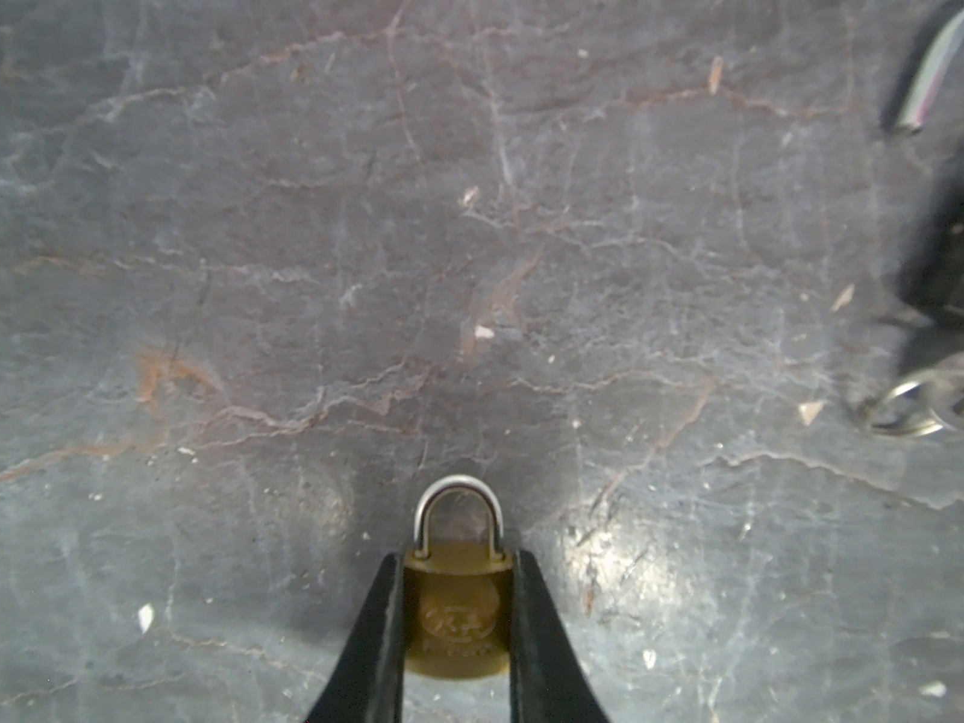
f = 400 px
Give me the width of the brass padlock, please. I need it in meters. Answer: 0.023
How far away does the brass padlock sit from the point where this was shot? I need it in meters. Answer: 0.086
